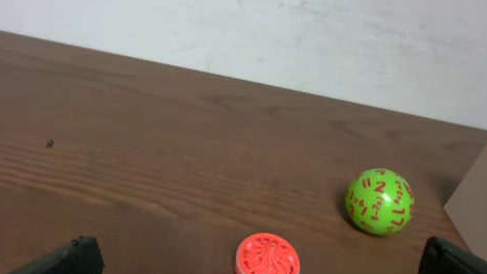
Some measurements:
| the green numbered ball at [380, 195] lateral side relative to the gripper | right |
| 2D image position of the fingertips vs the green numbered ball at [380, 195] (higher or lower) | lower |
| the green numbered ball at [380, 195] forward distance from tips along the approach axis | 18.9 centimetres |
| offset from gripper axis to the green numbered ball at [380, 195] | right 11.8 centimetres and down 11.7 centimetres |
